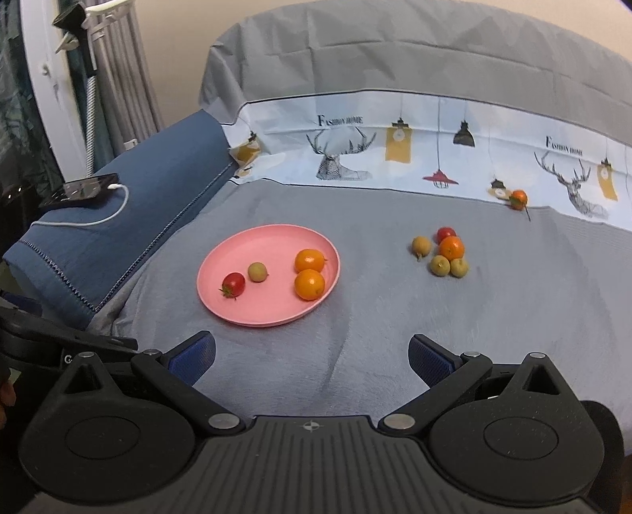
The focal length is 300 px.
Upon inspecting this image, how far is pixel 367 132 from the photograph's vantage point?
656 millimetres

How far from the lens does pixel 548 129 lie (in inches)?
20.81

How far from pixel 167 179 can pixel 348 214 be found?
33.6cm

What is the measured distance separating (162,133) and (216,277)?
41.0 centimetres

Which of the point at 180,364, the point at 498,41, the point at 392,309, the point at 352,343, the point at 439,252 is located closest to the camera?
the point at 180,364

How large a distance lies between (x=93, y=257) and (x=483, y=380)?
1.451ft

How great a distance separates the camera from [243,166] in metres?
0.714

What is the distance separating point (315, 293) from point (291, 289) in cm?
4.1

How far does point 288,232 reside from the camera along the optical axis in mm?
466

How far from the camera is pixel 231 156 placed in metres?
0.688

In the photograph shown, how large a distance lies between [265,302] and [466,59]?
0.688 meters

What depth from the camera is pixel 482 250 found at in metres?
0.415

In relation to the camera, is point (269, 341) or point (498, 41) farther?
point (498, 41)

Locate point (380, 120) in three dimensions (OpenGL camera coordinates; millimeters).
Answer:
(150, 320, -635)

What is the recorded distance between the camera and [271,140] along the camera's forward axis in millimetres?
725

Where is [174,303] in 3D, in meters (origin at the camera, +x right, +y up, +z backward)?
(-0.199, -0.065, -0.384)

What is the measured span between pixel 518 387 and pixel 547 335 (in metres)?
0.330

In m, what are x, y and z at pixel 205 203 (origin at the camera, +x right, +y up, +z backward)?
(-0.235, 0.114, -0.601)

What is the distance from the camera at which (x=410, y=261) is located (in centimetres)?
41.7

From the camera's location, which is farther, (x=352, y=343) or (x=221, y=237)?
(x=221, y=237)

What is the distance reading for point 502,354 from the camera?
279mm

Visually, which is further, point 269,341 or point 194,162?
point 194,162

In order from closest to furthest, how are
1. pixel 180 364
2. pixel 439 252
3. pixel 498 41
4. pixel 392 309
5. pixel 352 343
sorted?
pixel 180 364
pixel 352 343
pixel 392 309
pixel 439 252
pixel 498 41
